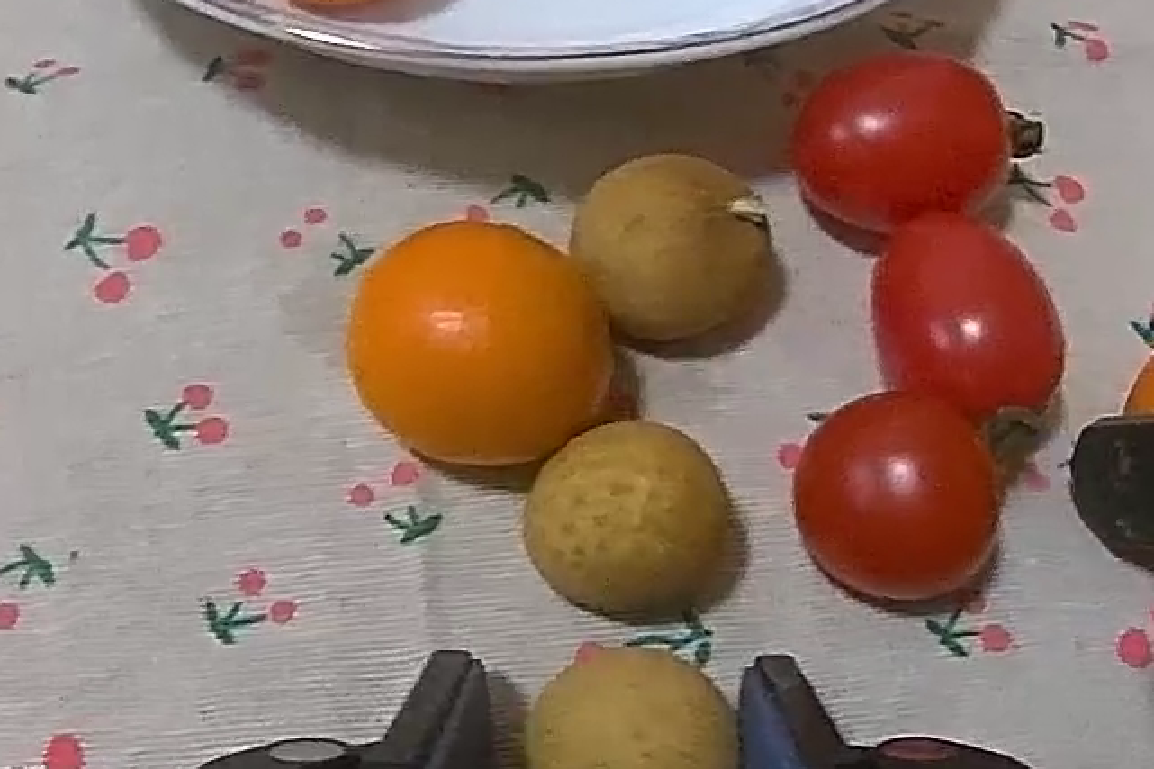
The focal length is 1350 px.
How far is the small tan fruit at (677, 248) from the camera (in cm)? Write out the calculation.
Actual size ≈ 2.8 cm
Opposite edges: (625, 163), (724, 326)
Size in the image = √((724 − 625)² + (326 − 163)²) = 191 px
Depth = focal length × actual size / size in the image = 1350 × 2.8 / 191 = 19.8 cm
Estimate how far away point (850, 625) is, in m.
0.187
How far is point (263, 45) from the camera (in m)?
0.227
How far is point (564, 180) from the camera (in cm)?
22.1
